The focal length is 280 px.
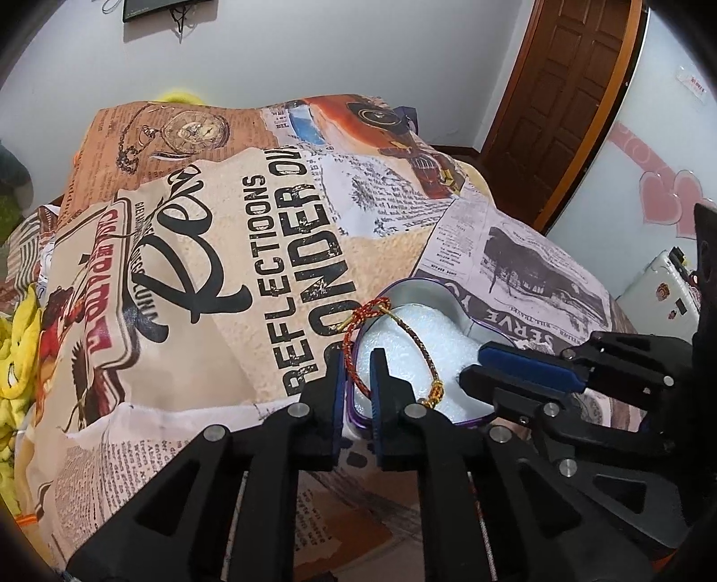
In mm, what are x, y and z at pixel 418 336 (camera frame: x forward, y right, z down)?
(160, 35, 28)

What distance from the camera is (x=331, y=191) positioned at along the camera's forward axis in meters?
0.259

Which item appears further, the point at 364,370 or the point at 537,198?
the point at 537,198

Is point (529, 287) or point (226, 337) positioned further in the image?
point (529, 287)

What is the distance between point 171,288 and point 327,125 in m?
0.505

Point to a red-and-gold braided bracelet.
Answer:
[389,354]

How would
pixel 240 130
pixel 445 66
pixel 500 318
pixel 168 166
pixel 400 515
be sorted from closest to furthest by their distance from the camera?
pixel 400 515 → pixel 500 318 → pixel 168 166 → pixel 240 130 → pixel 445 66

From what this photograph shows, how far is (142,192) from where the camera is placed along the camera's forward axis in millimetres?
272

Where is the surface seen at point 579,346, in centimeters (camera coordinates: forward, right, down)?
(10.6, 11.3, 3.0)

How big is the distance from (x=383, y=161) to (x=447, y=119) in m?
1.700

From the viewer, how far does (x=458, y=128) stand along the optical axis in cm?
170.4

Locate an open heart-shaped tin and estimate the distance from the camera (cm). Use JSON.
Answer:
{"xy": [456, 320], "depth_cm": 16.6}

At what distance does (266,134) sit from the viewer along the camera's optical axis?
1.399 feet

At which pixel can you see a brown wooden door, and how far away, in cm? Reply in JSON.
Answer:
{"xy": [560, 103], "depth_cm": 108.6}

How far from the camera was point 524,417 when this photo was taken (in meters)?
0.088

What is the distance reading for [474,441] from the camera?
0.217 feet

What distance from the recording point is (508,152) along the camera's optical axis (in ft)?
5.335

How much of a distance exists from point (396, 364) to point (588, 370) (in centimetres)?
10.5

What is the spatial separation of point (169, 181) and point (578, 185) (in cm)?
134.1

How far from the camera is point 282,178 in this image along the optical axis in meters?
0.254
